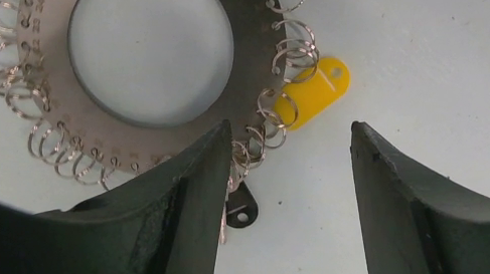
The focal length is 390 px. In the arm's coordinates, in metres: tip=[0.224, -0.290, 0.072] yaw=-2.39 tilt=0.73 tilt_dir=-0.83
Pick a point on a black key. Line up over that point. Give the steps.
Black key: at (238, 211)
Going straight down, the gripper lands at: (290, 102)
Error right in the picture: about -0.030 m
Error up in the picture: about -0.064 m
Picture right, in the arm's axes = (cos(yaw), sin(yaw)) = (cos(-2.39), sin(-2.39)) = (-0.731, -0.683)
Picture up, in the arm's axes = (-sin(yaw), cos(yaw)) = (0.683, -0.731)
Move = error right * picture right + error up * picture up = -0.030 * (-0.731, -0.683) + (-0.064) * (0.683, -0.731) = (-0.022, 0.067) m
Goal = tip + move = (0.224, -0.290) + (-0.022, 0.067) = (0.202, -0.223) m
Distance to move = sqrt((-0.022)^2 + 0.067^2) = 0.071 m
Lined up before the move (within 0.02 m)? 0.071 >= 0.02, so no
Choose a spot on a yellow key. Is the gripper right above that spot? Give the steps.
Yellow key: at (311, 92)
Going straight down, the gripper lands at: (290, 102)
Error right in the picture: about 0.011 m
Error up in the picture: about 0.005 m
Picture right, in the arm's axes = (cos(yaw), sin(yaw)) = (cos(-2.39), sin(-2.39)) = (-0.731, -0.683)
Picture up, in the arm's axes = (-sin(yaw), cos(yaw)) = (0.683, -0.731)
Move = error right * picture right + error up * picture up = 0.011 * (-0.731, -0.683) + 0.005 * (0.683, -0.731) = (-0.005, -0.011) m
Goal = tip + move = (0.224, -0.290) + (-0.005, -0.011) = (0.219, -0.301) m
Distance to move = sqrt((-0.005)^2 + (-0.011)^2) = 0.012 m
Lined up (within 0.02 m)? 0.012 < 0.02, so yes
